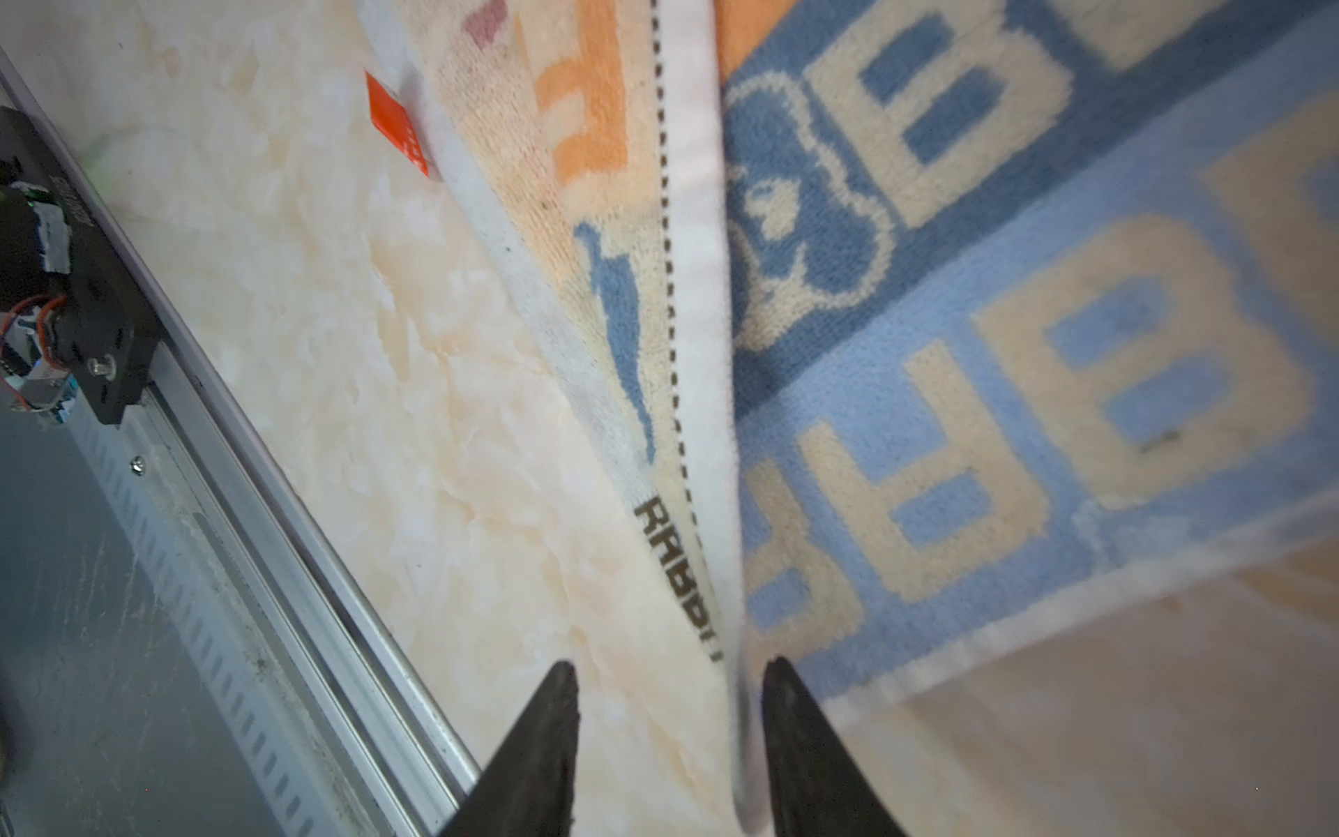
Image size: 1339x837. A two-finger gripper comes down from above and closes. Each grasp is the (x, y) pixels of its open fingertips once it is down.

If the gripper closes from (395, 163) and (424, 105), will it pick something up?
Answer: Yes

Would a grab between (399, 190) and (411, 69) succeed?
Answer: No

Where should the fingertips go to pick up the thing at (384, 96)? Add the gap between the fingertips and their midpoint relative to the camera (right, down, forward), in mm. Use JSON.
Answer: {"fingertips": [[382, 165], [428, 92]], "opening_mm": 29, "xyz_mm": [-88, -90, 157]}

